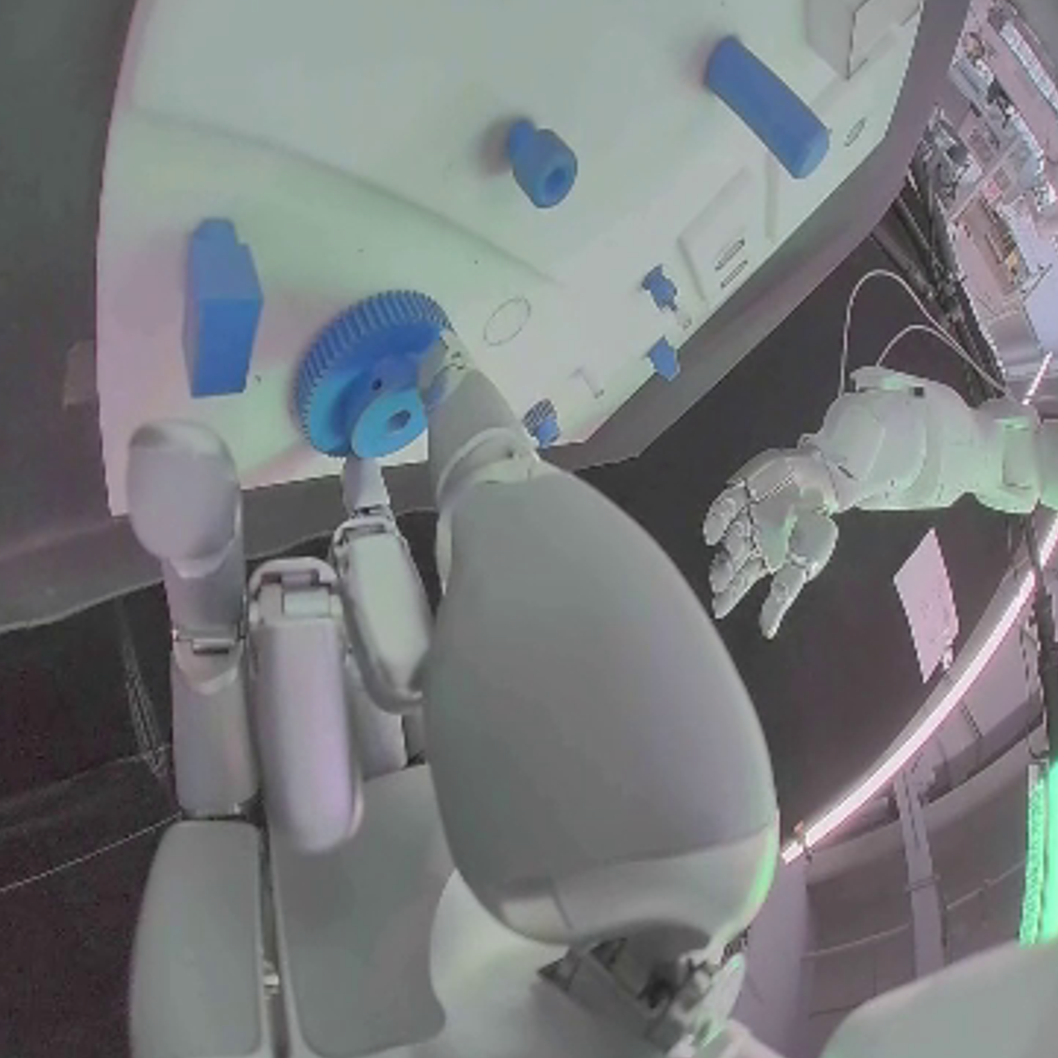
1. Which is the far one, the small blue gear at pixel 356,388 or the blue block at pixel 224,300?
the small blue gear
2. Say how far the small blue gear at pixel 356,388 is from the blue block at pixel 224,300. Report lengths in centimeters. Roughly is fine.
6 centimeters
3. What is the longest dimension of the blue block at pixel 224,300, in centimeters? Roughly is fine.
3 centimeters
